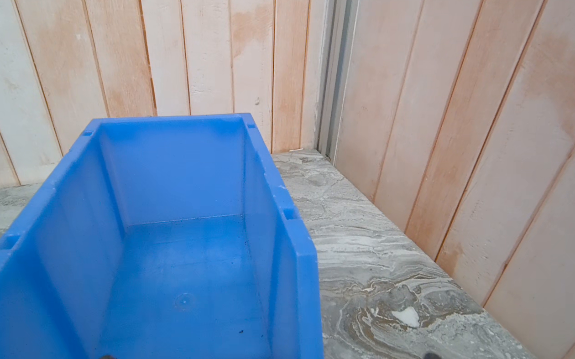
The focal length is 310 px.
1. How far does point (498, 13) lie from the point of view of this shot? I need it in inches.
12.1in
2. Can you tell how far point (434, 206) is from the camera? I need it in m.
0.393m
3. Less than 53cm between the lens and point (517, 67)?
yes
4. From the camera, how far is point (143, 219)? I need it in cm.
32.8cm
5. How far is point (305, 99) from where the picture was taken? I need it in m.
0.548m
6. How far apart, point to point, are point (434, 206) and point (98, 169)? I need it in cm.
37.4cm
